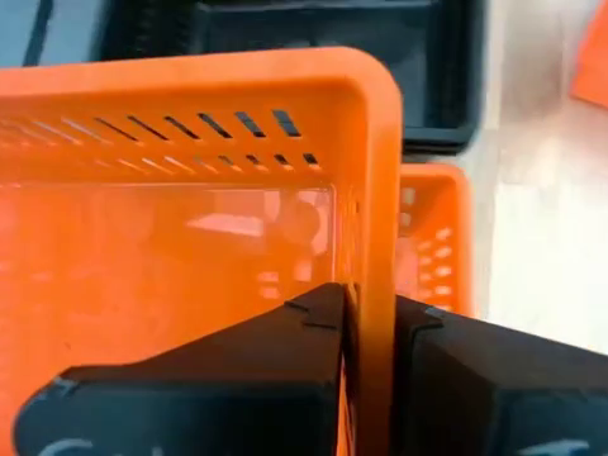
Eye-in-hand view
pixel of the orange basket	<152, 217>
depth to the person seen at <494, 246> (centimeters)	Person not visible
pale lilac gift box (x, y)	Not in frame
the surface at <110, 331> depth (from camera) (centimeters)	18
